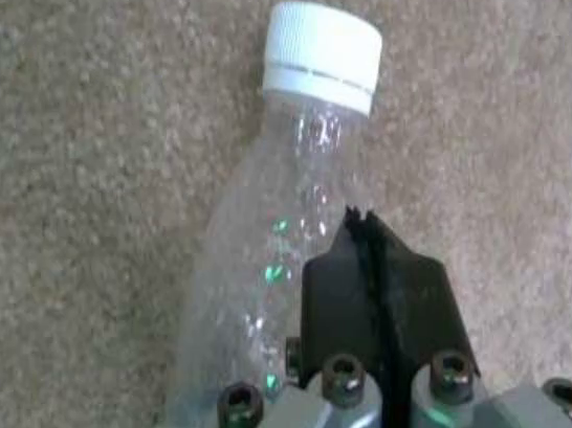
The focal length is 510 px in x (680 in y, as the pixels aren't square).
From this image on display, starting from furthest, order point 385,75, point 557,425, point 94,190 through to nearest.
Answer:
1. point 385,75
2. point 94,190
3. point 557,425

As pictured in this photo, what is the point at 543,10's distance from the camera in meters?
0.199

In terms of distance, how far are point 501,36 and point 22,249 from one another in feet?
0.562

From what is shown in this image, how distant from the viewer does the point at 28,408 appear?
143 mm

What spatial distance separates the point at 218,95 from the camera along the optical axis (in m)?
0.150

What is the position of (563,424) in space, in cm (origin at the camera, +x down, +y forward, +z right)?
(2.4, 7.2, 4.1)

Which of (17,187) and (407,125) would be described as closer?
(17,187)

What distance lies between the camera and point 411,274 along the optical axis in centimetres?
11.8

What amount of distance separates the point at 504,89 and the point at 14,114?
169 mm

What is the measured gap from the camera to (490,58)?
0.191 m

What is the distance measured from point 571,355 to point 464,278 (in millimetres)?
90

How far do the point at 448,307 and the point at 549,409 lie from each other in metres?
0.036

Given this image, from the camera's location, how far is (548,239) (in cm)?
22.5

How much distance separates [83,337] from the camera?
0.145 metres

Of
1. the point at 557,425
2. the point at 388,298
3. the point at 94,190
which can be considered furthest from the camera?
the point at 94,190

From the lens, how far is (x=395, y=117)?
17.7 cm

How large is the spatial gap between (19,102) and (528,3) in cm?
17.8

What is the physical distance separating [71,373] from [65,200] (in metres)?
0.037

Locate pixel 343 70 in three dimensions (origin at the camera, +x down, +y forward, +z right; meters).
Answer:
(-0.029, 0.136, 0.015)

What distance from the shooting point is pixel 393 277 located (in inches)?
4.56

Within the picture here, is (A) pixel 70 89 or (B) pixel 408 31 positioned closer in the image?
(A) pixel 70 89

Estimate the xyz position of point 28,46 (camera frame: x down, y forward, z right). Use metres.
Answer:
(-0.030, 0.128, -0.062)

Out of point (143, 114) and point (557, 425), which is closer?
point (557, 425)
